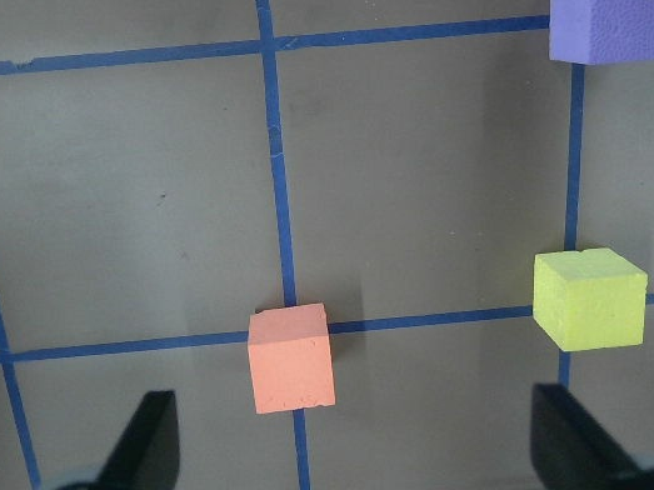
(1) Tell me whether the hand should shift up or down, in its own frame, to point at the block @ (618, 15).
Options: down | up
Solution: up
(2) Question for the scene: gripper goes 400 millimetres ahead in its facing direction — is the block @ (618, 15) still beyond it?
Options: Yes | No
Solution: No
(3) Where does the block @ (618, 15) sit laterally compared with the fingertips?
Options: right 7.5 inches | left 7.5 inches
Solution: right 7.5 inches
